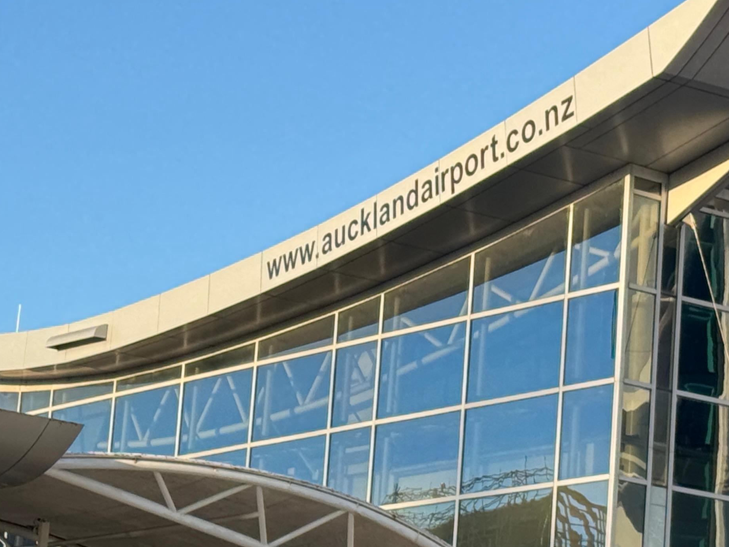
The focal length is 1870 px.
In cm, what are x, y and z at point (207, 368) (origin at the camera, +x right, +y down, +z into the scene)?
(-305, 185, 3632)

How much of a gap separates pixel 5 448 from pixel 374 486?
31.0 ft

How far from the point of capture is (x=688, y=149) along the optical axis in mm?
26885

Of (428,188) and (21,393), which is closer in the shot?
(428,188)

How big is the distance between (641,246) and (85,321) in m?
15.5

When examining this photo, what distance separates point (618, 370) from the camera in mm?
26604

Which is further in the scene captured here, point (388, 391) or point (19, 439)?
point (388, 391)

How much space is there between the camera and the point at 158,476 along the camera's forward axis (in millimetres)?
24729

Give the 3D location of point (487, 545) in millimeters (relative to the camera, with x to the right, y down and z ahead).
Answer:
(1850, 4090, 27980)

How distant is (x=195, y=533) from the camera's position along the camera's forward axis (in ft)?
85.6

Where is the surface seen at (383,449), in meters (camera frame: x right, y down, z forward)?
(0.31, 2.88, 30.61)

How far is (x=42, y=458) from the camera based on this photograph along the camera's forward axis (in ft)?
74.2

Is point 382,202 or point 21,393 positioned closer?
point 382,202

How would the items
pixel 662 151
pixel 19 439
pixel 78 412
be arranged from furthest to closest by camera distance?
pixel 78 412 → pixel 662 151 → pixel 19 439

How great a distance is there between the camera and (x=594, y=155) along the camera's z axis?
27063 mm

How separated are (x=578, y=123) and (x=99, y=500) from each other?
331 inches

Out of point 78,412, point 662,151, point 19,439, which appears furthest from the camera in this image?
point 78,412

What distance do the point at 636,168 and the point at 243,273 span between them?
29.4 feet

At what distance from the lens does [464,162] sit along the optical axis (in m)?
28.5

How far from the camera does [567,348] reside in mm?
27566

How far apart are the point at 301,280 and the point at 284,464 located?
3.38m

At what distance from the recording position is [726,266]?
27.9 m

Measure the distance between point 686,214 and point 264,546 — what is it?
7875 millimetres
